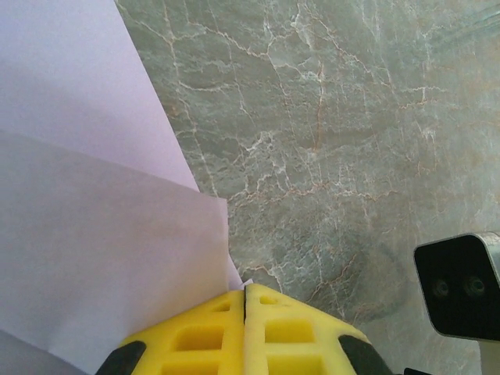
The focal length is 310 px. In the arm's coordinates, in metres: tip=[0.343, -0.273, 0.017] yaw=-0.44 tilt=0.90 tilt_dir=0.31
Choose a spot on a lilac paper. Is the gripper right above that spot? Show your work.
Lilac paper: at (101, 234)
Going straight down, the gripper lands at: (237, 298)
Offset right in the picture ~ -0.043 m
Offset up in the picture ~ 0.021 m
Picture right, in the arm's axes = (cos(yaw), sin(yaw)) = (cos(-0.44), sin(-0.44)) = (0.905, -0.426)
Picture up, in the arm's axes = (-sin(yaw), cos(yaw)) = (0.426, 0.905)
Move = offset right * picture right + offset up * picture up = -0.043 * (0.905, -0.426) + 0.021 * (0.426, 0.905) = (-0.030, 0.037) m
Goal = tip + move = (0.343, -0.273) + (-0.030, 0.037) = (0.313, -0.236) m
Length of the move = sqrt((-0.030)**2 + 0.037**2) = 0.048 m
Lined up (within 0.02 m)? 0.048 >= 0.02, so no
